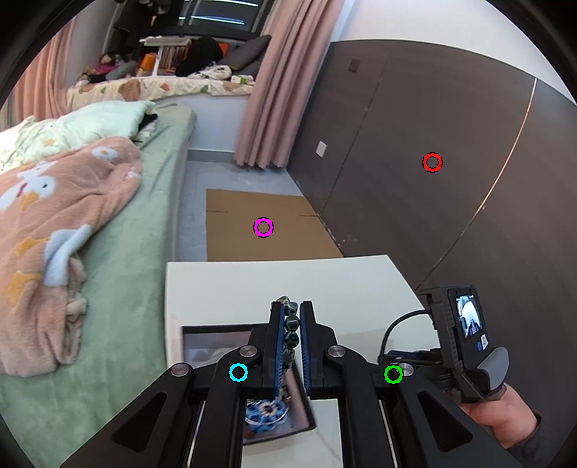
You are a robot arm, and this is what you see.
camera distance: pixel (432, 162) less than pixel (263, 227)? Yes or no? Yes
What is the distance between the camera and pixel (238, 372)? 65 mm
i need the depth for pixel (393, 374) 63 mm
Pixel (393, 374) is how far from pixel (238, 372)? 54 mm
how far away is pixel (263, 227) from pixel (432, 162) 856 mm
